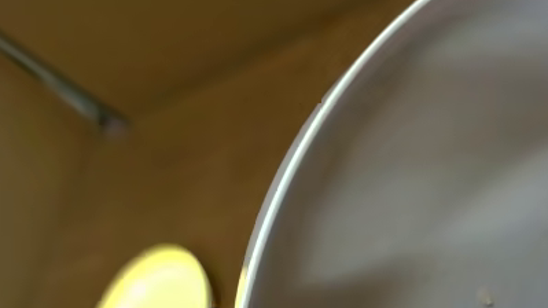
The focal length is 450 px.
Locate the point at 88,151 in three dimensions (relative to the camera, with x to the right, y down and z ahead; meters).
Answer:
(-0.369, -0.004, 0.858)

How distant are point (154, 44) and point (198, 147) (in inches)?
7.56

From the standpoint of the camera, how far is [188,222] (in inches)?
21.33

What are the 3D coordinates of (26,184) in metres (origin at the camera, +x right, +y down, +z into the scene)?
(-0.441, 0.055, 0.757)

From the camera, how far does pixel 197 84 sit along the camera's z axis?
738 mm

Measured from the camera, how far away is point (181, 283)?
1.561 feet

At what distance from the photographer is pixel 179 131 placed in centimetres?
68.3

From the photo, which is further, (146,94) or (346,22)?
(146,94)

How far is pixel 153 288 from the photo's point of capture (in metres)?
0.503

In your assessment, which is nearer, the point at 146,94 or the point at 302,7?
the point at 302,7

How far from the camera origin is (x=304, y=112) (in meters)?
0.533

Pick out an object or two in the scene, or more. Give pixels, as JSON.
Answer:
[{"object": "white plate", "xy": [481, 202]}]

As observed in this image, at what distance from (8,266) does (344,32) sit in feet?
2.117

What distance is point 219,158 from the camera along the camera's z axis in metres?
0.579

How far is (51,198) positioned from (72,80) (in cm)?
22.1

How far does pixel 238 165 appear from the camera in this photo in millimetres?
547

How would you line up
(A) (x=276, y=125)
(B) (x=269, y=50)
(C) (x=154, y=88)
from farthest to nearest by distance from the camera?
(C) (x=154, y=88)
(B) (x=269, y=50)
(A) (x=276, y=125)

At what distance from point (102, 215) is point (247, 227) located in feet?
1.052
